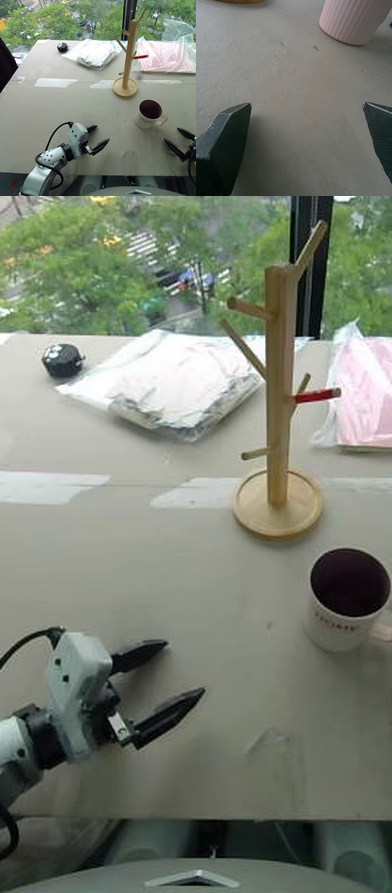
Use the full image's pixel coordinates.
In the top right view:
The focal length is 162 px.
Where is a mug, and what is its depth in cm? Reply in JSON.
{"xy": [353, 18], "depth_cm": 18.5}
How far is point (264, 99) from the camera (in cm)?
11.8
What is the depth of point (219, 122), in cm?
6.9
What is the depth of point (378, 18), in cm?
18.5
